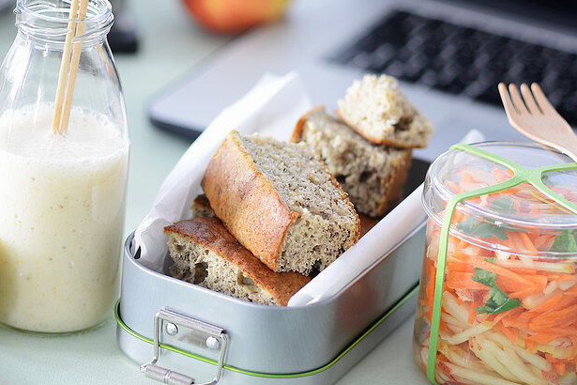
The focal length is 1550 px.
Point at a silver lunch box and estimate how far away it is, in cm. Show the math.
Location: (258, 331)
Endpoints: (119, 343), (413, 312)
Span in pixels = sqrt((413 - 119)^2 + (343 - 312)^2) = 296 px
Actual span ≈ 13.8 cm
Distance from the camera = focal length * actual span / span in pixels = 1550 * 13.8 / 296 = 72.3 cm
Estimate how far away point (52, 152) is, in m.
0.737
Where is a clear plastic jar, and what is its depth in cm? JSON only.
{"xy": [54, 171], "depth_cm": 73.0}
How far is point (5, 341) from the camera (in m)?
0.761
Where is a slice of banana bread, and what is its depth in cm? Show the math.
Location: (207, 211)
Endpoints: (191, 206), (374, 223)
Span in pixels = sqrt((374 - 191)^2 + (223 - 206)^2) = 184 px
Actual span ≈ 9.3 cm
Distance from the camera = focal length * actual span / span in pixels = 1550 * 9.3 / 184 = 78.3 cm
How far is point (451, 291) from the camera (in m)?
0.730
